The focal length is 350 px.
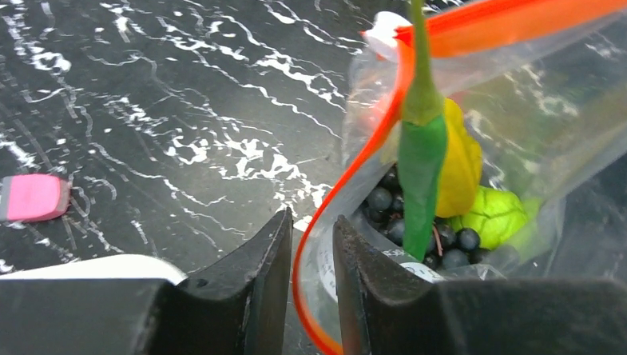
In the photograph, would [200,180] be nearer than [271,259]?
No

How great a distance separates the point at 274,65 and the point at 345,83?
80 mm

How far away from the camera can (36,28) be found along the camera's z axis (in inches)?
15.36

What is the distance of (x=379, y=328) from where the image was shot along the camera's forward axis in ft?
0.156

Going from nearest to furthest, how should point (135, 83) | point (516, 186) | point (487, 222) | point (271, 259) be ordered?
point (271, 259), point (487, 222), point (516, 186), point (135, 83)

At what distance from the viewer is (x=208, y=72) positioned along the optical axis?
1.229 feet

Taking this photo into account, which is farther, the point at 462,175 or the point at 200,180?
the point at 200,180

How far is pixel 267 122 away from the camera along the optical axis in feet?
1.179

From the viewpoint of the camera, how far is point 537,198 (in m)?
0.332

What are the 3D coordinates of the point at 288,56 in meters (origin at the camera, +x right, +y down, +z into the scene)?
(-0.027, -0.133, 0.379)

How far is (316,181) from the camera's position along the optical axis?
0.344 m

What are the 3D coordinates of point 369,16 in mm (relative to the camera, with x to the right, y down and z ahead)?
(64, -183, 391)

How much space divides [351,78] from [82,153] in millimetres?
287

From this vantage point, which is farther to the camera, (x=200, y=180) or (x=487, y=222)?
(x=200, y=180)

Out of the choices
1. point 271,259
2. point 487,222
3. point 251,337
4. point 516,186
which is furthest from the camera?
point 516,186

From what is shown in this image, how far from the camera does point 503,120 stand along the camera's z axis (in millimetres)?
357

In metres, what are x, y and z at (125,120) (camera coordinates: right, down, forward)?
(-0.198, -0.060, 0.361)

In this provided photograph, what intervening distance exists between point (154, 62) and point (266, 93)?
13.0 cm

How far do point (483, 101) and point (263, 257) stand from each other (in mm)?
346

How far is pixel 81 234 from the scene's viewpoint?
1.089 feet

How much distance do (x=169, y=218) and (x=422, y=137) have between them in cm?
29.2

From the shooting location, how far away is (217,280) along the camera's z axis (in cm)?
7.8

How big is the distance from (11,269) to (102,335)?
403mm
